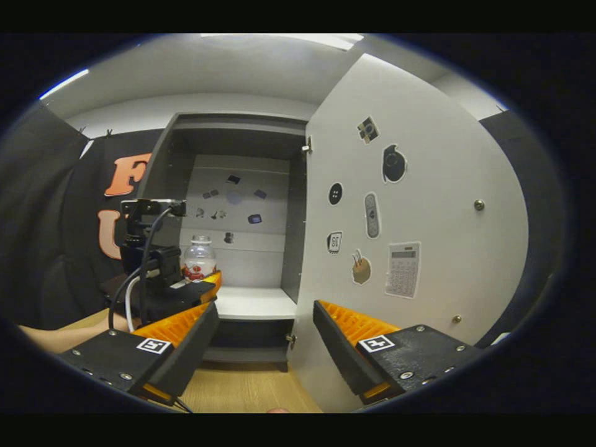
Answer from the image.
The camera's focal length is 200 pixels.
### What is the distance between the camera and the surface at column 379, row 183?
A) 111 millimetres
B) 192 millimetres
B

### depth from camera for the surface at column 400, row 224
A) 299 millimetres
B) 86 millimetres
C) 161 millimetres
C

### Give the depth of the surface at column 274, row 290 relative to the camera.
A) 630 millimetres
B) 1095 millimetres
A

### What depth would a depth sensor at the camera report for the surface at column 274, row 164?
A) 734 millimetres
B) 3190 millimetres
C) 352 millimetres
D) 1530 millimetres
A

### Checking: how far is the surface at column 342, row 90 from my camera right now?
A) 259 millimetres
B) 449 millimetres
A

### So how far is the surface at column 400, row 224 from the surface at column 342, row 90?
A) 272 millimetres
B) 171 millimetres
A

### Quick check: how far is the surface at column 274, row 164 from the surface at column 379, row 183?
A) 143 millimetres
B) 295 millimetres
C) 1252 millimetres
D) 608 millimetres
D

